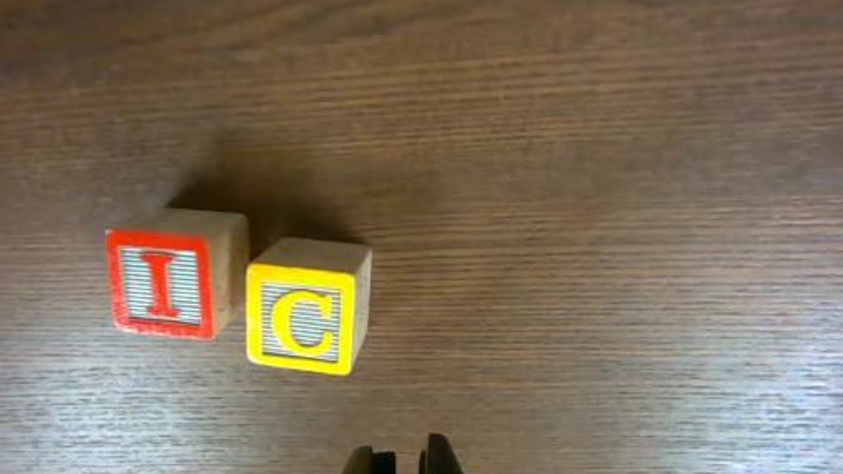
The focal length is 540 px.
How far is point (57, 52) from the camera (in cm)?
16.3
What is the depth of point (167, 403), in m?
0.199
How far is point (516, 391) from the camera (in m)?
0.179
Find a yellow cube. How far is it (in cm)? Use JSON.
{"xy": [309, 276], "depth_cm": 14.3}
